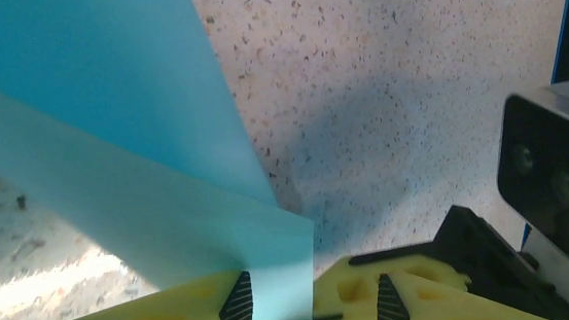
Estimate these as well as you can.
<question>How far ahead of the fingertips is the paper at (111, 120), measured along the gripper's pointing direction? Use millimeters.</question>
<answer>Looks like 28 millimetres.</answer>
<question>Measure how far the paper at (111, 120) sits above or below the gripper's centerline in the wrist view. Use millimeters.</question>
<answer>Move 30 millimetres up.</answer>
<question>Operator question: is the paper at (111, 120) to the gripper's left in this view? Answer yes or no.</question>
<answer>yes</answer>
